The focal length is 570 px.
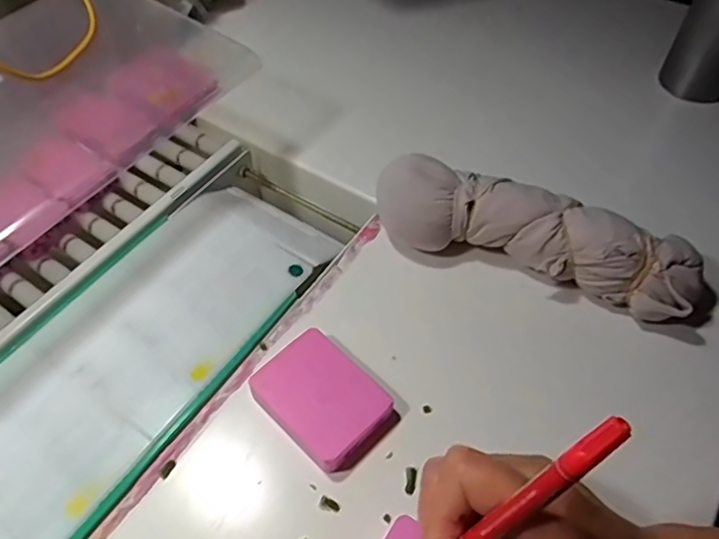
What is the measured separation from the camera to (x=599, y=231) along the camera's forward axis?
1.199 feet

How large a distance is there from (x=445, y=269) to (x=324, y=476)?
166mm

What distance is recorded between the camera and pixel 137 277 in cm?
37.1

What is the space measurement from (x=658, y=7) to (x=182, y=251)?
53.3cm

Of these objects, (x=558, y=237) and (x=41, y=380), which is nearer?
(x=41, y=380)

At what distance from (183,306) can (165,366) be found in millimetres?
42

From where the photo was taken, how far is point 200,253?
1.269 ft

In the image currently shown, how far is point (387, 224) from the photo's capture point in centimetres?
39.7

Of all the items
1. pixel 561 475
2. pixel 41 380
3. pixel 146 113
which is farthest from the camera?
pixel 146 113

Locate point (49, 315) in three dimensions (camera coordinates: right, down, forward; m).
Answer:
(-0.201, 0.030, 0.356)

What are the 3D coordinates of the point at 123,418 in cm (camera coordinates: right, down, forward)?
(-13.5, 8.5, 31.8)

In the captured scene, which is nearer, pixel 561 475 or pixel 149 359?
pixel 561 475

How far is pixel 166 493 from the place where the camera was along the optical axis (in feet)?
0.99

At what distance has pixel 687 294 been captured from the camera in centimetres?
36.3

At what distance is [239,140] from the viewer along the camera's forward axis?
0.48 metres

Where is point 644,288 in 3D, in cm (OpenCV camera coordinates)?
(17.4, 1.2, 36.3)

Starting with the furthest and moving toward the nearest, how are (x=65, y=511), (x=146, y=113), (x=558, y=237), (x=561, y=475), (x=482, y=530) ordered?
(x=146, y=113) > (x=558, y=237) > (x=65, y=511) > (x=482, y=530) > (x=561, y=475)

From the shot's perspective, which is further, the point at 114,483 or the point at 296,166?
the point at 296,166

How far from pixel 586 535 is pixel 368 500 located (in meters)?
0.11

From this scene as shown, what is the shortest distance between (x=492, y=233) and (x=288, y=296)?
0.14m

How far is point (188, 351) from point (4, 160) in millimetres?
225

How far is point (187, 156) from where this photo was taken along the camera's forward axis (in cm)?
46.2

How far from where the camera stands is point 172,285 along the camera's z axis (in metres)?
0.37
